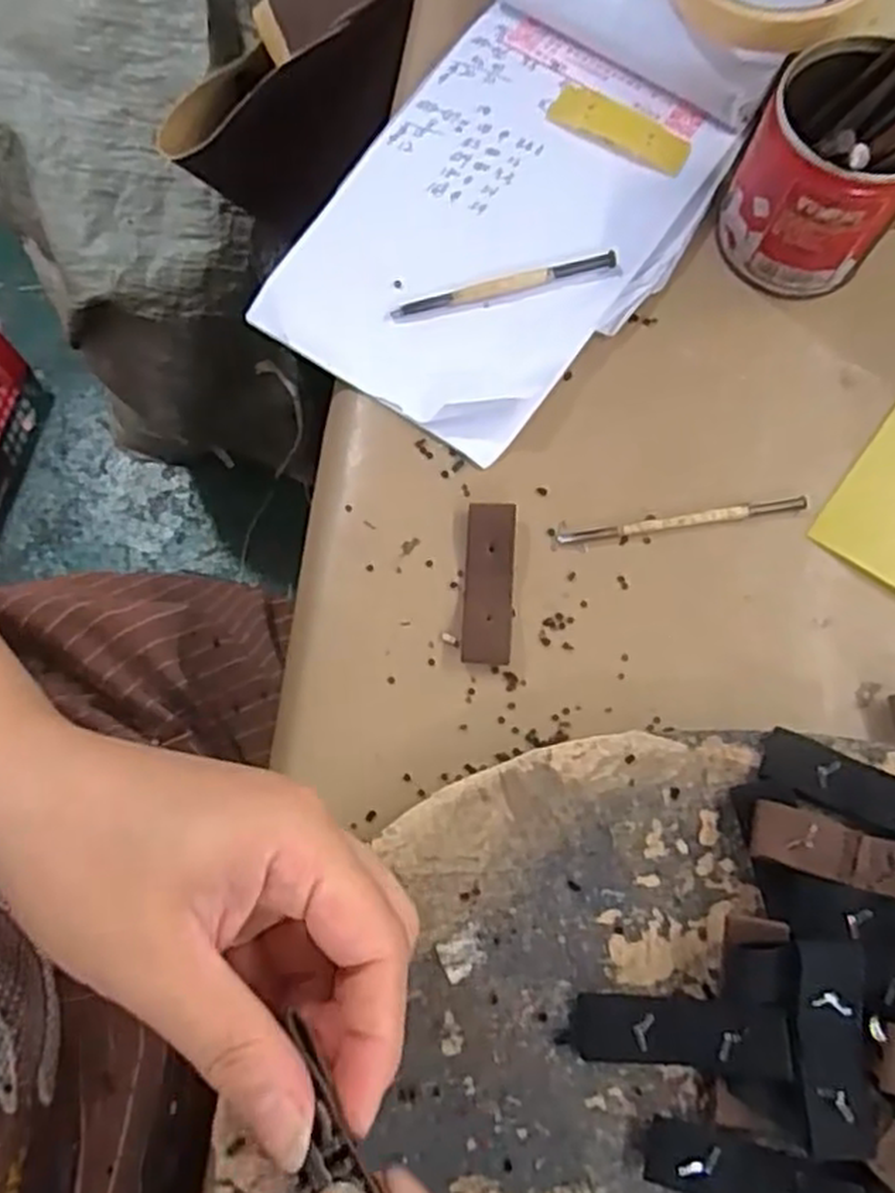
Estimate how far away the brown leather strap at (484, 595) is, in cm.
33.2
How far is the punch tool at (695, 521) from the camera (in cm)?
33.9
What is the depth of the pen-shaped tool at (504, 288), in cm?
36.4
